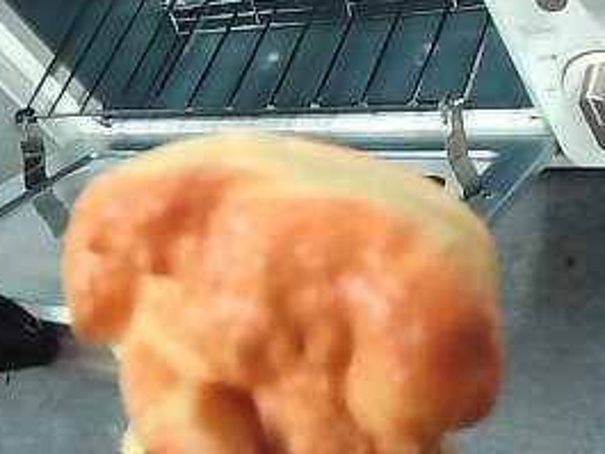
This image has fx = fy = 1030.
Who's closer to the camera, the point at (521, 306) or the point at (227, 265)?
The point at (227, 265)

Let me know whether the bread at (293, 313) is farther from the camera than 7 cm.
Yes

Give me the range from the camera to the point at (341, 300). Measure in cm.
9.4 cm

